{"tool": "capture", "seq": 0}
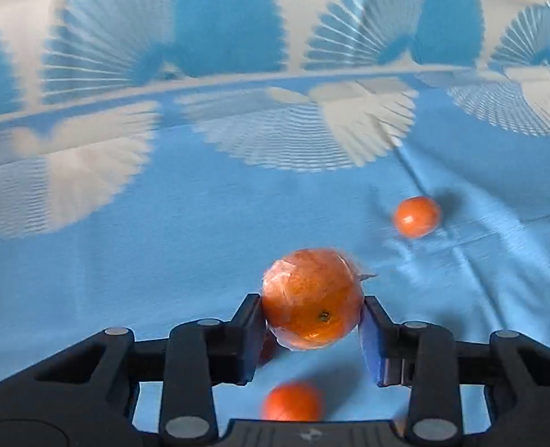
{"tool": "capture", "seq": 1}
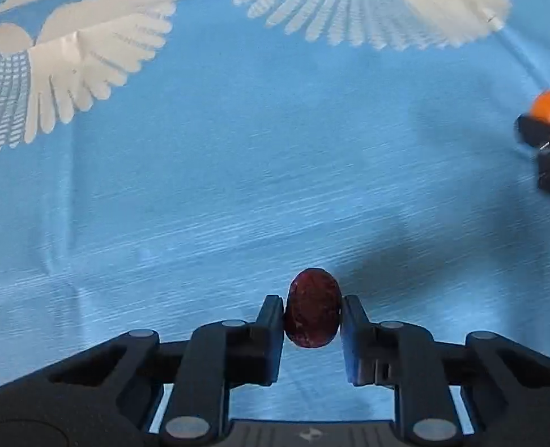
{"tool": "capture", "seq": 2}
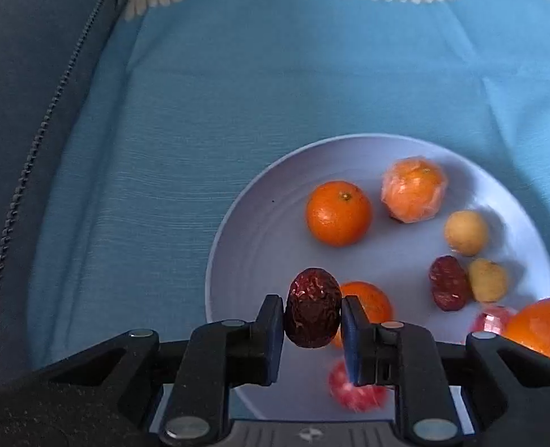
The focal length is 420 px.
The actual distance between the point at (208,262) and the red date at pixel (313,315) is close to 8.8 centimeters.
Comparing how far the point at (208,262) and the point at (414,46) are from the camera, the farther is the point at (414,46).
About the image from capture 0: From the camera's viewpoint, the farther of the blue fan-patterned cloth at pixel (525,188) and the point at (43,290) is the blue fan-patterned cloth at pixel (525,188).
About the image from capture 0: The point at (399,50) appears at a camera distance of 47.2 centimeters.
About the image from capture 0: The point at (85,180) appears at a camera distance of 36.9 centimeters.
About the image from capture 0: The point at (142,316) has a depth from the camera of 29.7 centimeters.
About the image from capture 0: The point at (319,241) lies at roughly 34.0 centimeters from the camera.
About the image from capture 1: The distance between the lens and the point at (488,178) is 19.8 centimeters.
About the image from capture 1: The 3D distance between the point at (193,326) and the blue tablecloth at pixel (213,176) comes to 7.5 centimeters.
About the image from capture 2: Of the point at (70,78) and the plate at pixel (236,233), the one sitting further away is the point at (70,78).
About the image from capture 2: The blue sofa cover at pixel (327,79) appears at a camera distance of 30.4 centimeters.
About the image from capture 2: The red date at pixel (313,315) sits 13.7 centimeters from the camera.
